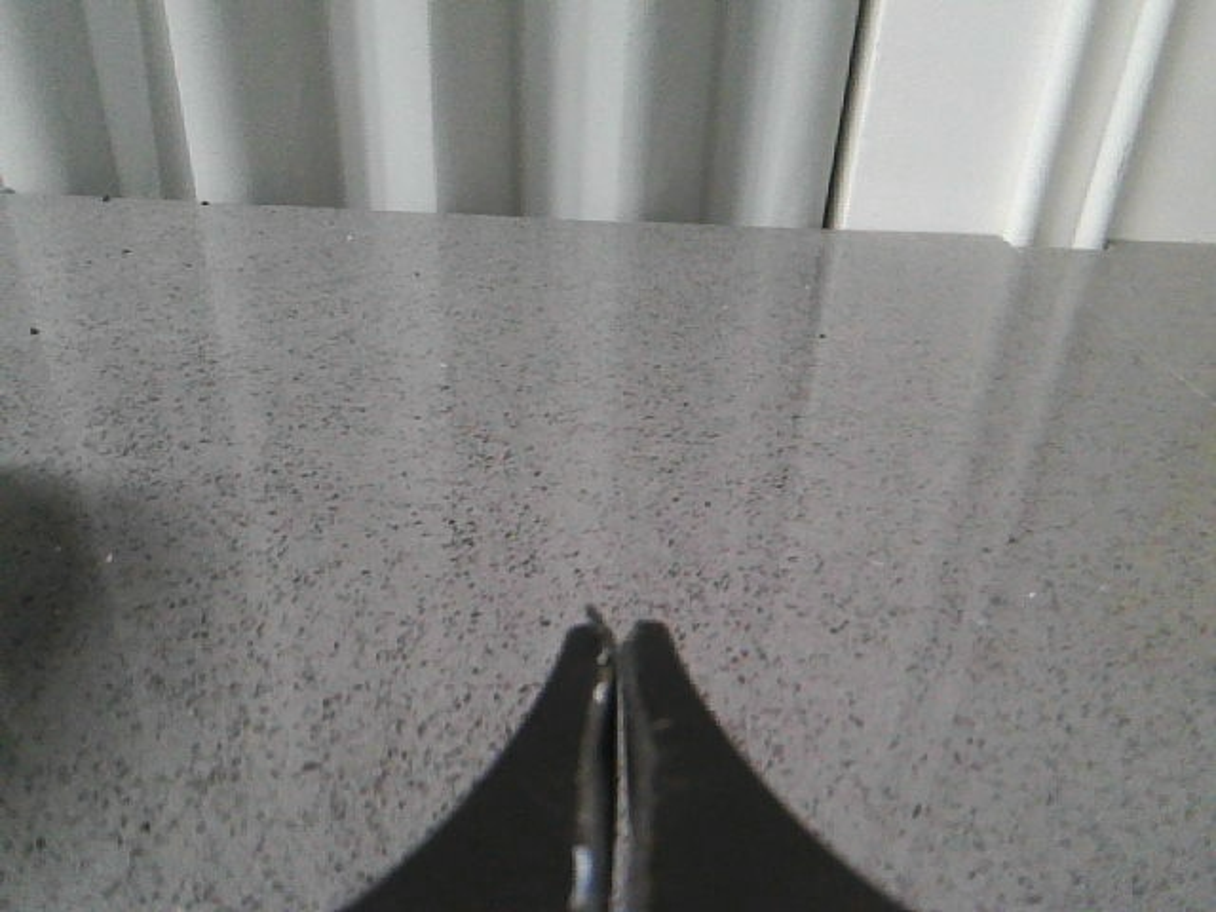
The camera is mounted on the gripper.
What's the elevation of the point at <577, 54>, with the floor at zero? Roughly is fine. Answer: Roughly 11 centimeters
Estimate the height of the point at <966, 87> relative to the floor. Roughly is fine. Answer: Roughly 10 centimeters
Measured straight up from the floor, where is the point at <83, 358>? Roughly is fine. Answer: Roughly 0 centimeters
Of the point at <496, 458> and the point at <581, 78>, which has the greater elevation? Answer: The point at <581, 78>
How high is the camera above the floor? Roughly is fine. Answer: Roughly 18 centimeters
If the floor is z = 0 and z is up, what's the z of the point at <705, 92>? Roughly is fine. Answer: Roughly 9 centimeters
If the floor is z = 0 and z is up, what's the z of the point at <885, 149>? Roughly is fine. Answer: Roughly 6 centimeters
